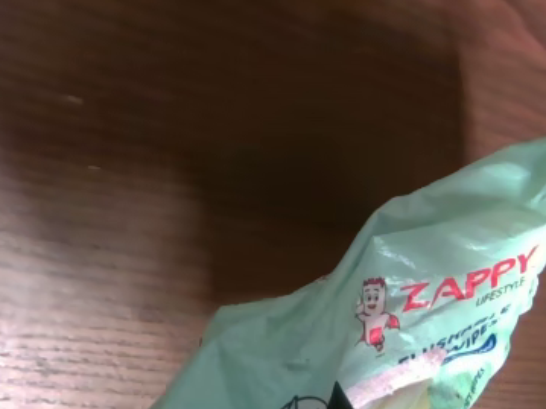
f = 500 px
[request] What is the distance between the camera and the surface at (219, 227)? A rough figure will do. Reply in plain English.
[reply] Somewhere near 0.14 meters.
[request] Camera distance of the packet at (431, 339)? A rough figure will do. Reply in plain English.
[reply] 0.10 meters, roughly.
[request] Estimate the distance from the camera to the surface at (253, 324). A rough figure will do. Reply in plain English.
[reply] Depth: 0.08 meters.
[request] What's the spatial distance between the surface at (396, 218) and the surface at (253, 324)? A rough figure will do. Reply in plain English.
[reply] About 0.04 meters, straight-line.
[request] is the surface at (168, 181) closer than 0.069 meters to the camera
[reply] No
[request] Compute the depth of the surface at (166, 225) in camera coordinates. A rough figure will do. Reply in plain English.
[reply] Approximately 0.14 meters.
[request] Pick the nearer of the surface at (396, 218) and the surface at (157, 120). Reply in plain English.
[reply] The surface at (396, 218) is the nearer one.
